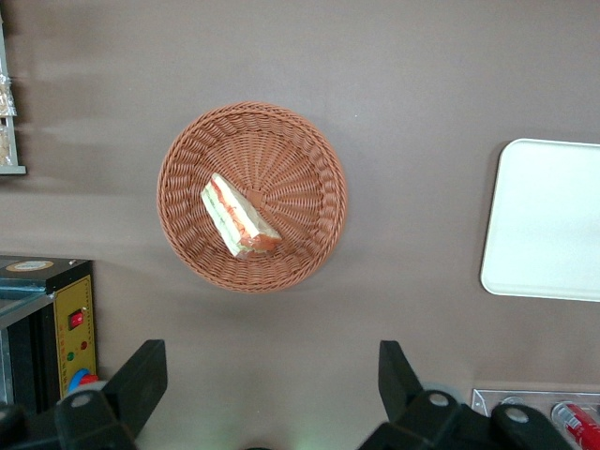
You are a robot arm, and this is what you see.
In the photo, the sandwich is found to the left of the gripper.
In the end effector frame, the vertical misalignment between the approach axis and the sandwich is 0.4 inches up.
